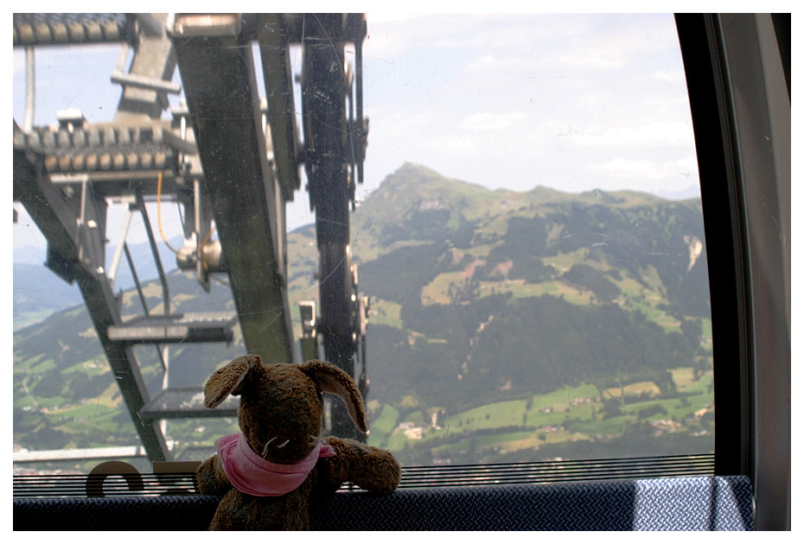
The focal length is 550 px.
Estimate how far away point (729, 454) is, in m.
0.77
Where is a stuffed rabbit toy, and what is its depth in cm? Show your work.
Position in the image: (286, 445)
Edge pixels: (200, 490), (362, 407)
Span in the image = sqrt((362 - 200)^2 + (490 - 407)^2) = 182 px
Physical span: about 19.6 cm
Depth = focal length * physical span / span in the image = 550 * 19.6 / 182 = 59.2 cm
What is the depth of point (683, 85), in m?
0.74
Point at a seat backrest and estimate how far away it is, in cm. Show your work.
Position in the image: (439, 507)
Edge pixels: (14, 517), (750, 502)
Span in the image = sqrt((750 - 14)^2 + (517 - 502)^2) = 736 px
Physical span: about 87.6 cm
Depth = focal length * physical span / span in the image = 550 * 87.6 / 736 = 65.5 cm
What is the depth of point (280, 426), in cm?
56.1
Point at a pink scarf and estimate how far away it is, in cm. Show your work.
Position in the image: (262, 469)
Edge pixels: (220, 461), (332, 456)
Span in the image = sqrt((332 - 220)^2 + (461 - 456)^2) = 112 px
Physical span: about 11.9 cm
Depth = focal length * physical span / span in the image = 550 * 11.9 / 112 = 58.4 cm
